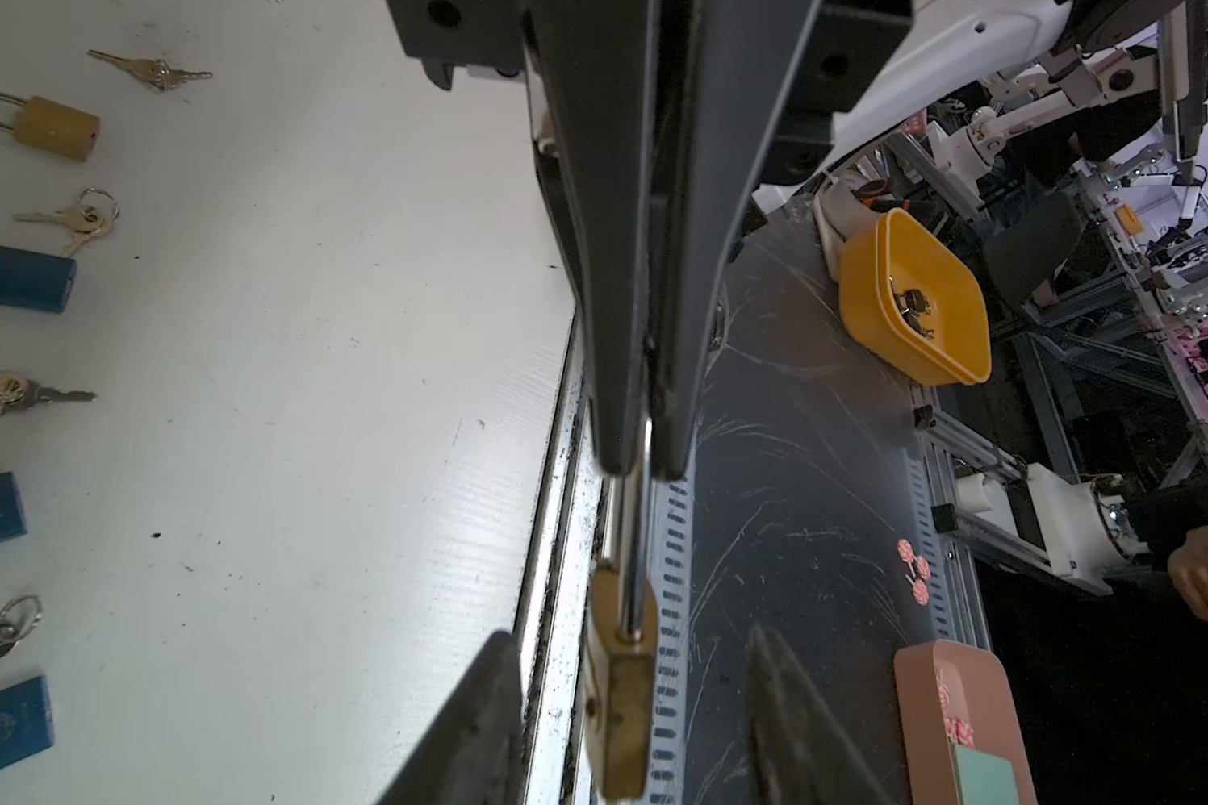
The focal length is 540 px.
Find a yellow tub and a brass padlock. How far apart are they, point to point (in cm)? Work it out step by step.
Yellow tub: pixel (884, 269), depth ≈ 63.4 cm
Brass padlock: pixel (55, 128), depth ≈ 26.9 cm
Offset across the image ≈ 58.0 cm
Depth offset = 63.4 - 26.9 = 36.5 cm
Total distance = √(offset across the image² + depth offset²) = √(58.0² + 36.5²) = 68.5 cm
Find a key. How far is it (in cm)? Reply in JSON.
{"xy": [152, 72], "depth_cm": 31.3}
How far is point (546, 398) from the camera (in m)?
0.392
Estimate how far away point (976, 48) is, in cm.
30.9
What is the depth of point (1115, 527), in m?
0.735
